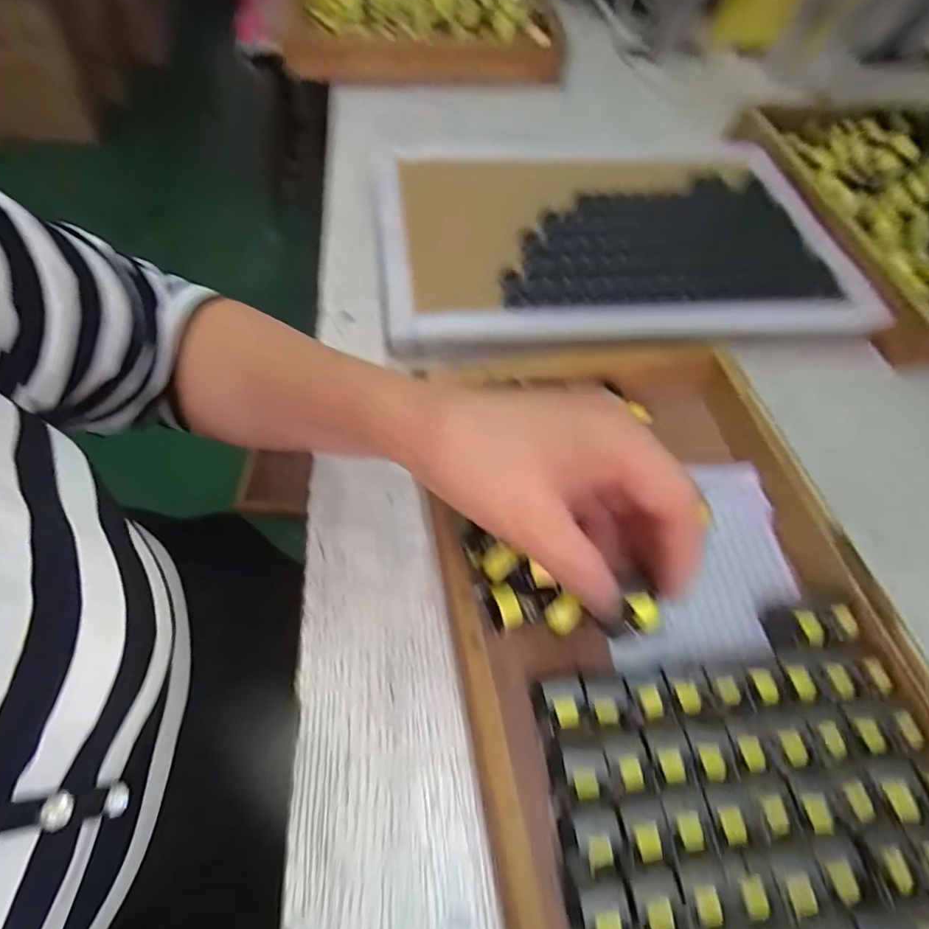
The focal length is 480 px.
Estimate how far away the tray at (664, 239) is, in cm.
41.8
